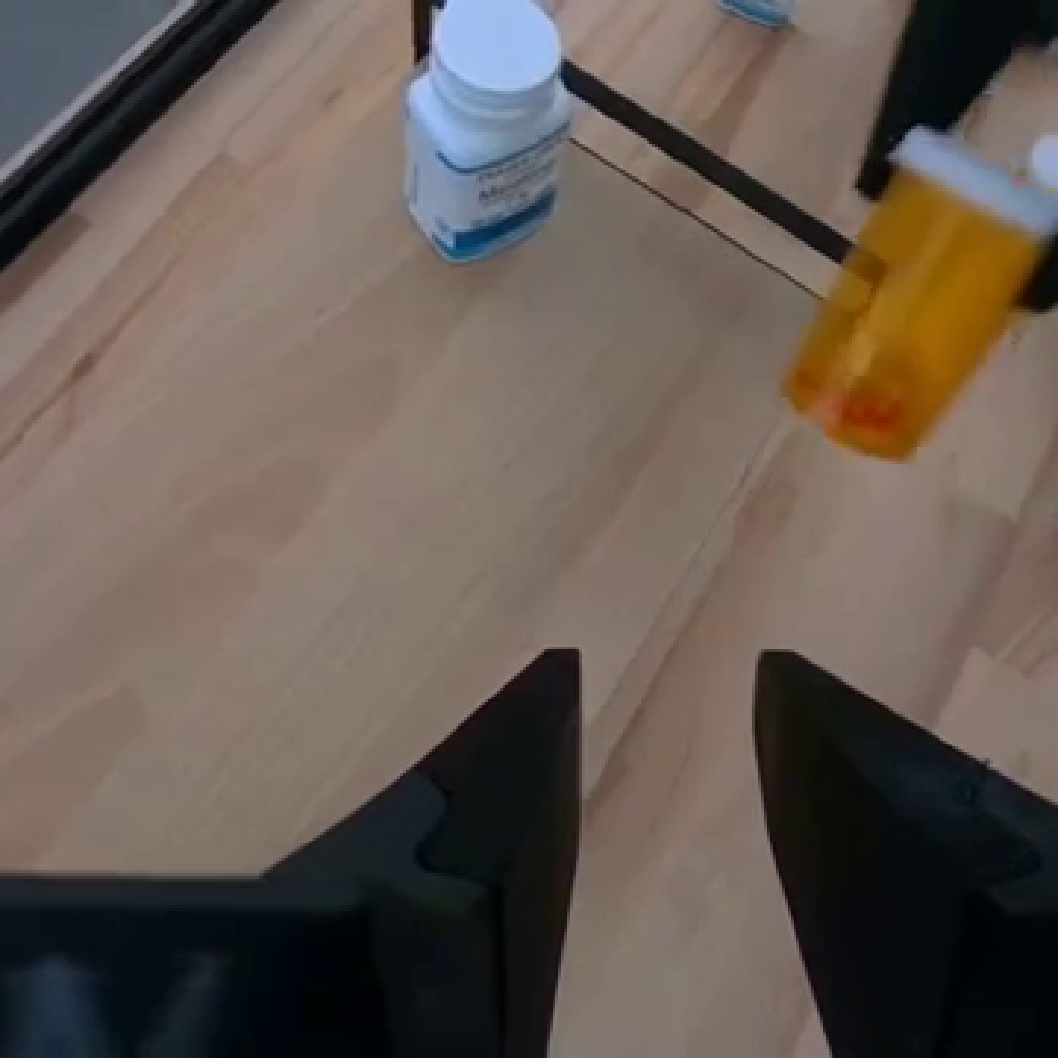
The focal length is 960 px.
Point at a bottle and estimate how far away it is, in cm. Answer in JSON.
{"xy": [915, 295], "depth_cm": 20.8}
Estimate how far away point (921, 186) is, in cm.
19.9
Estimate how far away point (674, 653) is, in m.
0.476
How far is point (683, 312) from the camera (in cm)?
36.2
